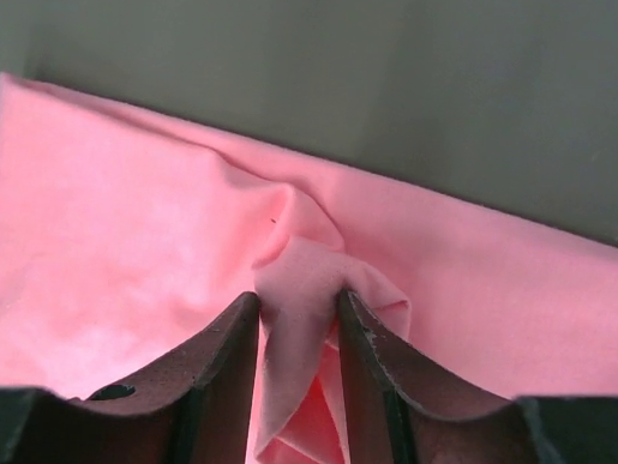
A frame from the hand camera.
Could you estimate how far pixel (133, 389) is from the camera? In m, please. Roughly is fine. Approximately 0.07 meters
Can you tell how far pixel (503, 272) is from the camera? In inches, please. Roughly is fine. Approximately 5 inches
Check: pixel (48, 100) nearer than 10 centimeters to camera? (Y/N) N
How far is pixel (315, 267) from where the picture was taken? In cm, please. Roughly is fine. Approximately 15 centimeters
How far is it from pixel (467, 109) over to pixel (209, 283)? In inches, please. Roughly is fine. Approximately 4 inches
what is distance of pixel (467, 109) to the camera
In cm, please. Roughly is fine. Approximately 14 centimeters
